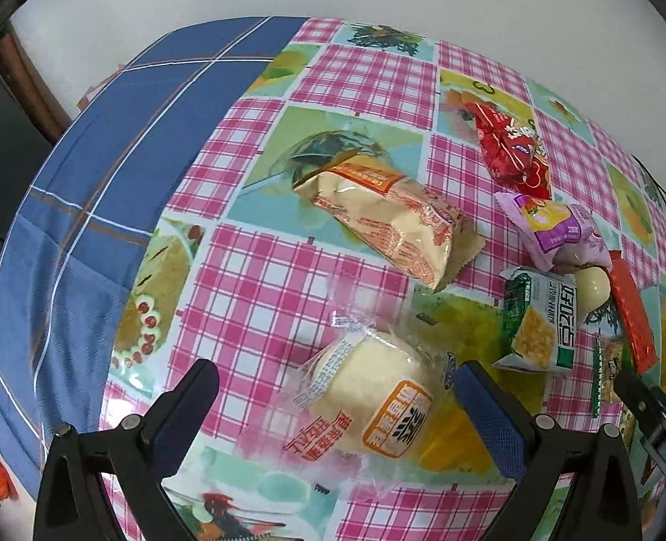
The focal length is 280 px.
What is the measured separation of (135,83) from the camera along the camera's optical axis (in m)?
0.24

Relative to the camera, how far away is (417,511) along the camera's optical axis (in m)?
0.11

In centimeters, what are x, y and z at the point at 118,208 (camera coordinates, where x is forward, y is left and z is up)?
(17.3, 17.0, 5.1)

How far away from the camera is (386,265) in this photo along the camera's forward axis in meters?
0.16

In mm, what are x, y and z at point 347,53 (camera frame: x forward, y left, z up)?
(235, -14, 232)

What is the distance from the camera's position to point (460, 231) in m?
0.14

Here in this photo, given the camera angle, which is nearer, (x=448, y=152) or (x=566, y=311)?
(x=566, y=311)

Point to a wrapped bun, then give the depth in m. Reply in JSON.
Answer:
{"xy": [374, 402], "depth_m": 0.094}

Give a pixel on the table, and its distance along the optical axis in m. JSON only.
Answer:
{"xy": [264, 288], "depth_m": 0.156}

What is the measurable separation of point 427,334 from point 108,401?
211mm

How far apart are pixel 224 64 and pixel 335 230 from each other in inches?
9.90

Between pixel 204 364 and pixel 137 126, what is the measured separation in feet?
0.85

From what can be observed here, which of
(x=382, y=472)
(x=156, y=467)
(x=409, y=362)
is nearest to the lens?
(x=156, y=467)

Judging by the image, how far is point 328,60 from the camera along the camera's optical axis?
230 mm

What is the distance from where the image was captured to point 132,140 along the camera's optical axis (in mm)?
198

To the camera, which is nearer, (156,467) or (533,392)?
(156,467)

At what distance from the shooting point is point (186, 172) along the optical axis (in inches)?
7.18

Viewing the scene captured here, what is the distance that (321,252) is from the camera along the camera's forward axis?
0.16 meters

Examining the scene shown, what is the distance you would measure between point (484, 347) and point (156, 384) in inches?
7.85
